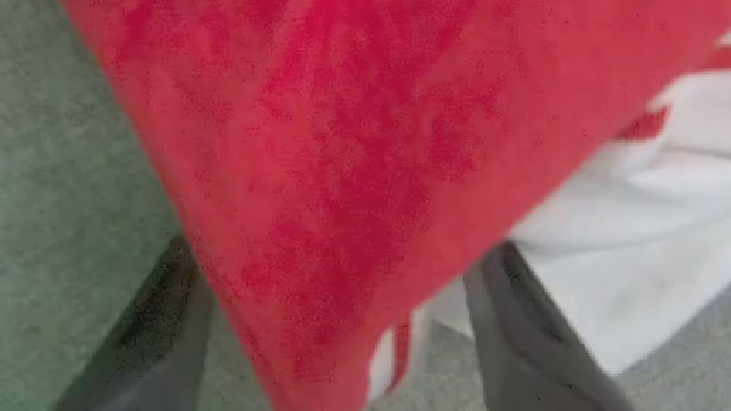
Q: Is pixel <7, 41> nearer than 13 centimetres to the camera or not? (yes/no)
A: Yes
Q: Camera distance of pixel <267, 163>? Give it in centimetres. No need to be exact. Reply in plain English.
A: Approximately 8 centimetres.
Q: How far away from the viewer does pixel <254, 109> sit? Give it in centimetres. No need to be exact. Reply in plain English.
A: I'd say 7 centimetres.
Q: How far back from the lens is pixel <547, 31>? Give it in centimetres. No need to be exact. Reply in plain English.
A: That's 8 centimetres.
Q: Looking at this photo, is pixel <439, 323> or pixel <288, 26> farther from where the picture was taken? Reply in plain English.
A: Pixel <439, 323> sits farther back.
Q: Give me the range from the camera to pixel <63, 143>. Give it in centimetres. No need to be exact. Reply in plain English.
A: 8 centimetres, roughly.
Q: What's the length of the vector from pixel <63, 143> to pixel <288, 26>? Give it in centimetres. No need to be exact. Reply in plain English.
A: Roughly 3 centimetres.
